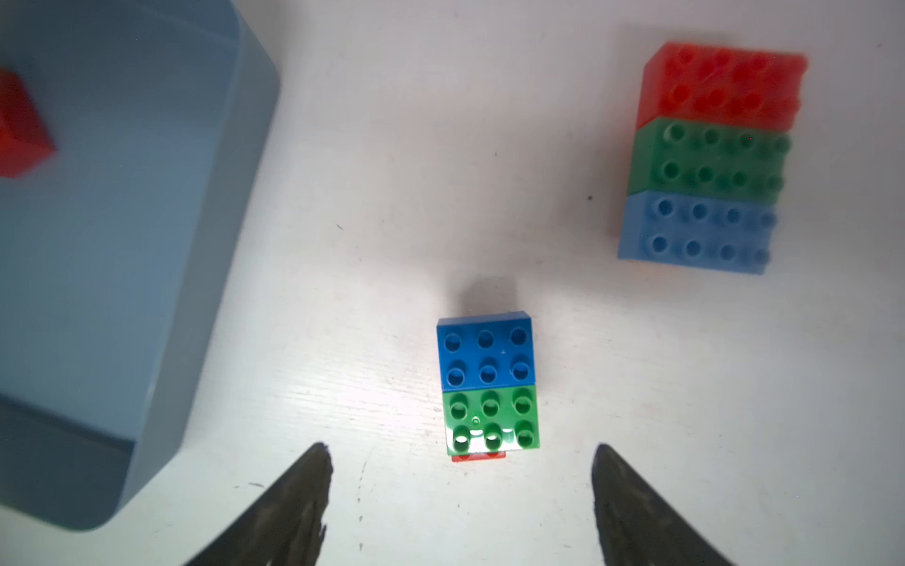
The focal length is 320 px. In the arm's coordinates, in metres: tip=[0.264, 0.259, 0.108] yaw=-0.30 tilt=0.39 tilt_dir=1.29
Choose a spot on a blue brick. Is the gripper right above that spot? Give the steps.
Blue brick: at (485, 346)
Spot straight below the gripper: (456, 381)
Gap right in the image: about 0.015 m
Gap up in the image: about 0.016 m
Image right, in the arm's axes = (cos(yaw), sin(yaw)) = (cos(-0.30), sin(-0.30)) = (0.955, -0.296)
Image up, in the arm's axes = (-sin(yaw), cos(yaw)) = (0.296, 0.955)
Move = gap right * image right + gap up * image up = 0.015 * (0.955, -0.296) + 0.016 * (0.296, 0.955) = (0.019, 0.011) m
Goal = tip + move = (0.264, 0.259) + (0.019, 0.011) = (0.283, 0.270) m
Distance to move = sqrt(0.019^2 + 0.011^2) = 0.022 m
Lined up (within 0.02 m)? 0.022 >= 0.02, so no
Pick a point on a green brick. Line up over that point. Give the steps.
Green brick: at (689, 158)
Spot straight below the gripper: (456, 381)
Gap right in the image: about 0.110 m
Gap up in the image: about 0.101 m
Image right, in the arm's axes = (cos(yaw), sin(yaw)) = (cos(-0.30), sin(-0.30)) = (0.955, -0.296)
Image up, in the arm's axes = (-sin(yaw), cos(yaw)) = (0.296, 0.955)
Move = gap right * image right + gap up * image up = 0.110 * (0.955, -0.296) + 0.101 * (0.296, 0.955) = (0.135, 0.064) m
Goal = tip + move = (0.264, 0.259) + (0.135, 0.064) = (0.399, 0.323) m
Distance to move = sqrt(0.135^2 + 0.064^2) = 0.149 m
Lined up before moving (within 0.02 m)? 0.149 >= 0.02, so no
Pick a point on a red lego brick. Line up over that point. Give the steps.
Red lego brick: at (733, 87)
Spot straight below the gripper: (456, 381)
Gap right in the image: about 0.128 m
Gap up in the image: about 0.132 m
Image right, in the arm's axes = (cos(yaw), sin(yaw)) = (cos(-0.30), sin(-0.30)) = (0.955, -0.296)
Image up, in the arm's axes = (-sin(yaw), cos(yaw)) = (0.296, 0.955)
Move = gap right * image right + gap up * image up = 0.128 * (0.955, -0.296) + 0.132 * (0.296, 0.955) = (0.161, 0.088) m
Goal = tip + move = (0.264, 0.259) + (0.161, 0.088) = (0.425, 0.347) m
Distance to move = sqrt(0.161^2 + 0.088^2) = 0.183 m
Lined up before moving (within 0.02 m)? 0.183 >= 0.02, so no
